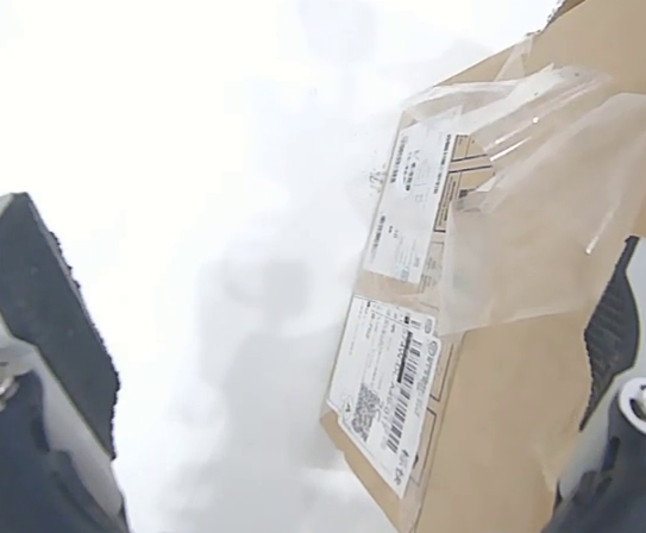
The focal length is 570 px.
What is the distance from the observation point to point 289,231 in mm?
386

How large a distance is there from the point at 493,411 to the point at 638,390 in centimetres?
11.4

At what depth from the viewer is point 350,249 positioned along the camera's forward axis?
0.397 meters

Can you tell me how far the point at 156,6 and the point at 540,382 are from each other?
1.038ft

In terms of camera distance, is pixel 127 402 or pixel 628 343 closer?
pixel 628 343

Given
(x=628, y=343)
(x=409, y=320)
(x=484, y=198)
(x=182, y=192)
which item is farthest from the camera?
(x=182, y=192)

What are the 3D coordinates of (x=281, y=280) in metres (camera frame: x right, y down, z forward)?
(-0.028, 0.009, 0.389)

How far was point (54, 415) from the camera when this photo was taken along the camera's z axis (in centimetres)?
8.6

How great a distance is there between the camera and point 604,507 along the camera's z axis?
0.256ft

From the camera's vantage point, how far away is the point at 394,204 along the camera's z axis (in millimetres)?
358

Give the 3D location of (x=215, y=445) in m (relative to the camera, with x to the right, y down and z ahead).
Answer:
(-0.071, 0.119, 0.390)

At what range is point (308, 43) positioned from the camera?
0.375 m

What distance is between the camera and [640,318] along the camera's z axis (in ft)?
0.334

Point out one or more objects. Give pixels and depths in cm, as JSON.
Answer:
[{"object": "white table", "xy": [96, 35], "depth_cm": 34.2}]

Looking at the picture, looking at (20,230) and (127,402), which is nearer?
(20,230)

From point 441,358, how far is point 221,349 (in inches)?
7.10

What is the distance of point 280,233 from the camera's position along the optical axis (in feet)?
1.261

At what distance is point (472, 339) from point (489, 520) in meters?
0.064
